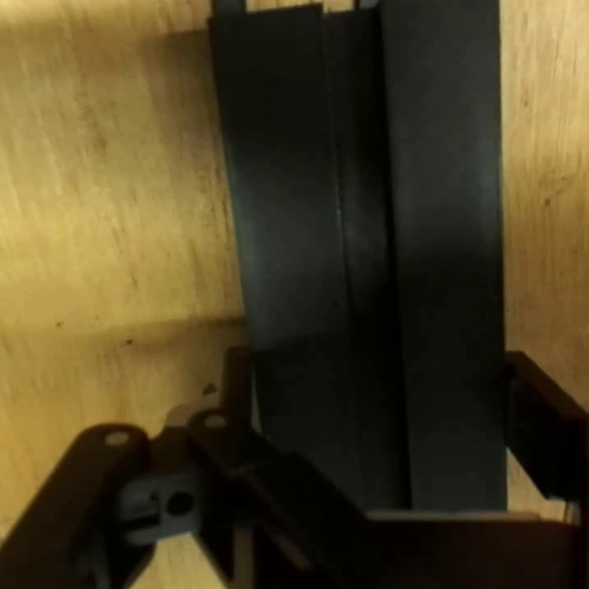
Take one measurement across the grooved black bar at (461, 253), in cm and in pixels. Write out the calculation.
Actual span ~ 2.5 cm
Edge pixels: (395, 255), (502, 253)
Span in the image = sqrt((502 - 395)**2 + (255 - 253)**2) = 107 px
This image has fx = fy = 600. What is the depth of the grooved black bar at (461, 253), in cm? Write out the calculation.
Depth = focal length * actual span / span in the image = 600 * 2.5 / 107 = 14.0 cm
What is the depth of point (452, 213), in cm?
14.0
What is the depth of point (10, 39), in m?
0.148
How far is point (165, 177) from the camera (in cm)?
16.1
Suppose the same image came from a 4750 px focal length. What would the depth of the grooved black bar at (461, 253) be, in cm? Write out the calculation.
Depth = focal length * actual span / span in the image = 4750 * 2.5 / 107 = 111.0 cm
